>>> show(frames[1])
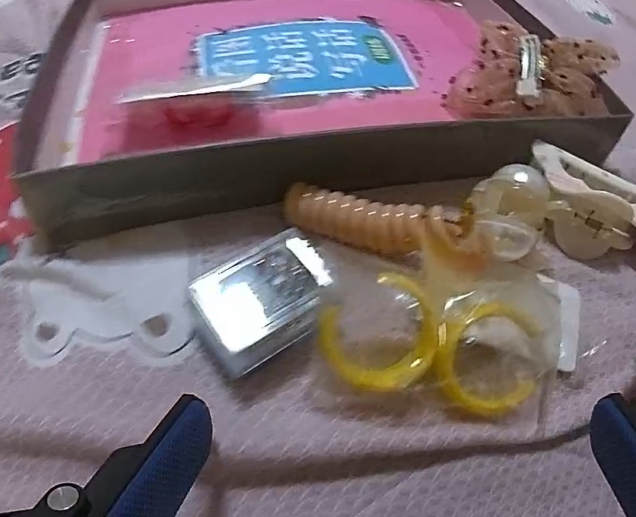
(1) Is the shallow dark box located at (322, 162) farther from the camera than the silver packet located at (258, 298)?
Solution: yes
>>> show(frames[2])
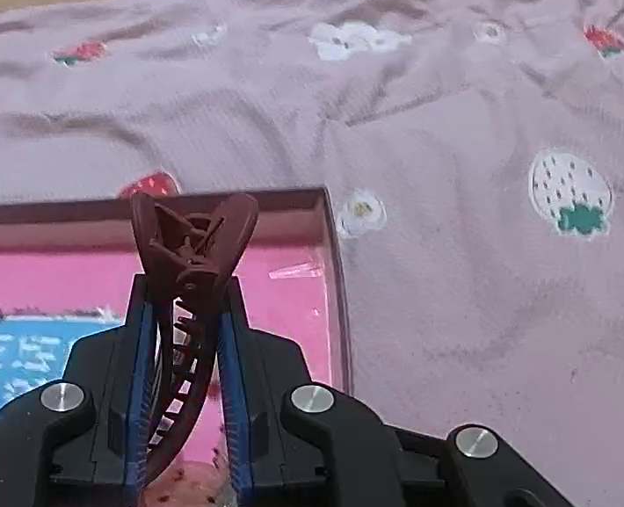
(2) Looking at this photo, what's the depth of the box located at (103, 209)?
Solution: about 31.8cm
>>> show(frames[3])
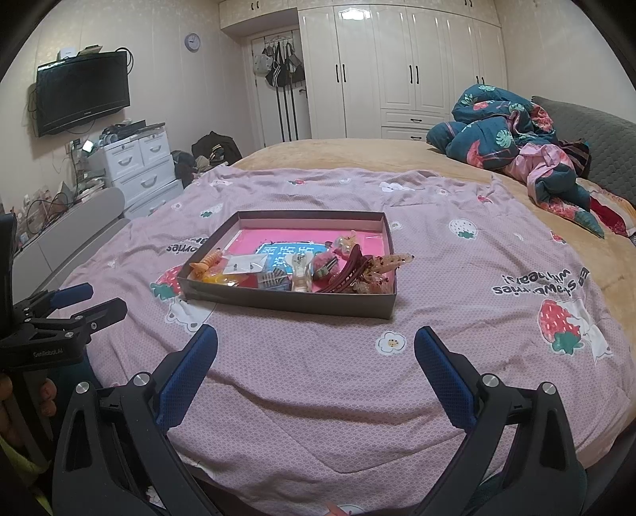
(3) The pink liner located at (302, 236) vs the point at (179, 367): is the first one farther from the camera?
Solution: yes
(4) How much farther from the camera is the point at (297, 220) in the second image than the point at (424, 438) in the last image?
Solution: 17.4cm
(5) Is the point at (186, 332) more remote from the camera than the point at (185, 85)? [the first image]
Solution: no
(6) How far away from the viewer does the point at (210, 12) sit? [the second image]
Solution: about 53.1cm
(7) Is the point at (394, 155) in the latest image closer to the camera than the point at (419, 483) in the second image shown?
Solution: no
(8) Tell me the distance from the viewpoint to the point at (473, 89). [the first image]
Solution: about 23.7cm
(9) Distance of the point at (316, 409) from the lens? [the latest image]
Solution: about 19.2cm
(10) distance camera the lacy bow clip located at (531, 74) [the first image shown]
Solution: about 22.0cm
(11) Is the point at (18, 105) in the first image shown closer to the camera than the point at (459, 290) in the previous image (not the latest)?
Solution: yes
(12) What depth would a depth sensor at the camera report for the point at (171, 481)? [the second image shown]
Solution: about 21.3cm
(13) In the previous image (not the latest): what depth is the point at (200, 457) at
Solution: about 24.1cm
